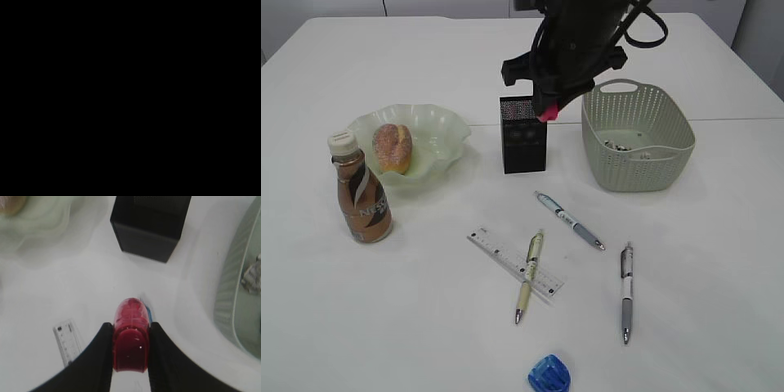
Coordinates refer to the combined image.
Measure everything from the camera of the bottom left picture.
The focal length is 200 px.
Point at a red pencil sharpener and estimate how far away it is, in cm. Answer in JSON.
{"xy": [130, 339], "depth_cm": 10.2}
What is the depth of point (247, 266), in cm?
28.7
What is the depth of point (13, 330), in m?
0.307
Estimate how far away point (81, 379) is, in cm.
6.5
